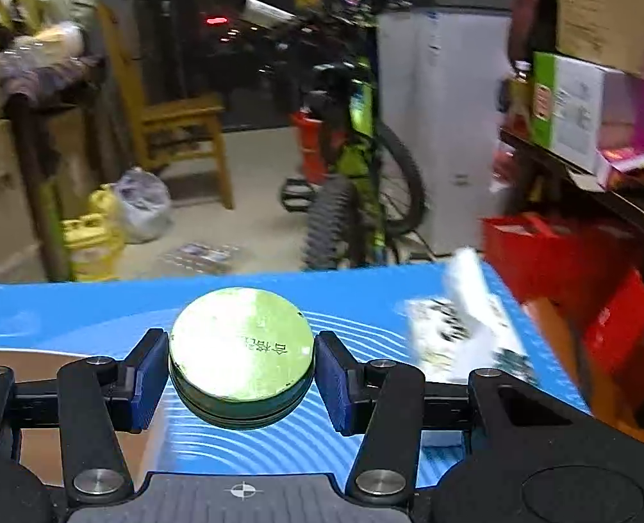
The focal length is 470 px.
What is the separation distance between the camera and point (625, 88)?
755 millimetres

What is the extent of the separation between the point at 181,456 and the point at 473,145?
1.29 meters

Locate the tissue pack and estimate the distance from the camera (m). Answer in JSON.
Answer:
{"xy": [464, 322], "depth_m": 0.360}

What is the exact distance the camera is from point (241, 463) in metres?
0.34

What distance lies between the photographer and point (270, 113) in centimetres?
313.3

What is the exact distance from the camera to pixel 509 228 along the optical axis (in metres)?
1.10

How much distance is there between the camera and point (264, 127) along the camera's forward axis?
3.17 m

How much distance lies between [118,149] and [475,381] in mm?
2027

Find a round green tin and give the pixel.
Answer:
(243,354)

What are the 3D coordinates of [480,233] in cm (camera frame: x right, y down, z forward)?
(51.9, -8.4, 150.8)

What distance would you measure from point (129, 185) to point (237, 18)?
1635 mm

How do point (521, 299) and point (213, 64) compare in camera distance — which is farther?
point (213, 64)

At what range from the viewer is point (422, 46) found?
4.487 ft

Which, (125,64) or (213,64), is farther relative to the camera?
(213,64)

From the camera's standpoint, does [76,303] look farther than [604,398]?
No

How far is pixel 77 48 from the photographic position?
4.631ft

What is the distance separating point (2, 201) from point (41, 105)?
1.514ft

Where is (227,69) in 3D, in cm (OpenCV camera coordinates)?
(-59.2, -126.1, 292.7)

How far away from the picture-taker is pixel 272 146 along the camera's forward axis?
283.6 centimetres
